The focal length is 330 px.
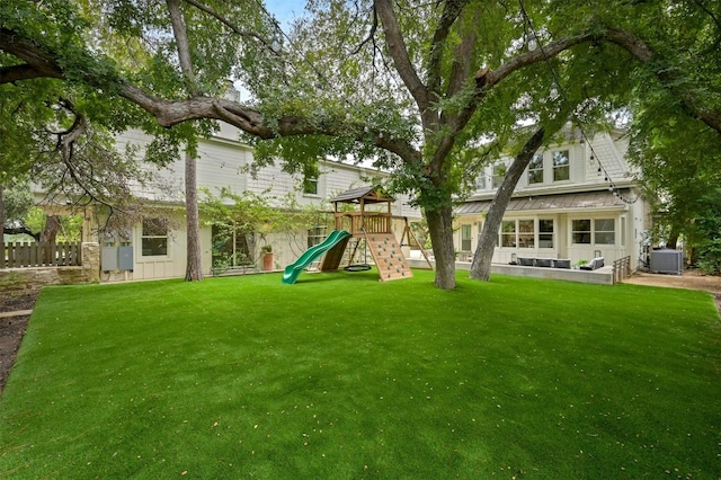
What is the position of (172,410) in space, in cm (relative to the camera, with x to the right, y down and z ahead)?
(-164, 149, 288)

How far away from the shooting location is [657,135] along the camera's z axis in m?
5.41

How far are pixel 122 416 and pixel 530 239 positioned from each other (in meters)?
16.9

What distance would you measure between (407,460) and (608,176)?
15.9m

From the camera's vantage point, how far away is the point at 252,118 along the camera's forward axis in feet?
18.2

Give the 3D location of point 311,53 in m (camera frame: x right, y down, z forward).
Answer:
(-1.28, -4.88, 8.63)

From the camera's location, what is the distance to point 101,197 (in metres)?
8.75

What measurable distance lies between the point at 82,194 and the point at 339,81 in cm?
812

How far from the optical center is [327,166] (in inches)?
651

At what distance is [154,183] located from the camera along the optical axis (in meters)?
11.8

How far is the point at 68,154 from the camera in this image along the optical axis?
7.35 metres

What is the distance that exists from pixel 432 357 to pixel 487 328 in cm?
173

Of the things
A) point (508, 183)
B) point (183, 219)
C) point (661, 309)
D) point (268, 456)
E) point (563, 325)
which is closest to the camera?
point (268, 456)

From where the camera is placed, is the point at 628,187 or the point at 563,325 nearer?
the point at 563,325

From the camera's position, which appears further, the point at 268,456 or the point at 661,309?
the point at 661,309

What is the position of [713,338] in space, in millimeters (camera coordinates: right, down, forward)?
(5377, 1501, 5020)

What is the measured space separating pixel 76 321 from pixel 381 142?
258 inches

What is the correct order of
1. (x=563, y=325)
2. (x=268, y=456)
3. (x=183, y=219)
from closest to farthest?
(x=268, y=456), (x=563, y=325), (x=183, y=219)

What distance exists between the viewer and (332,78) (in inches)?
358

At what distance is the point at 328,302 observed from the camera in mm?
7535

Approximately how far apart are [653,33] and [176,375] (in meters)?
8.31

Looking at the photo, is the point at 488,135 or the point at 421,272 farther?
the point at 421,272

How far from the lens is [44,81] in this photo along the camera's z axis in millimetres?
5945
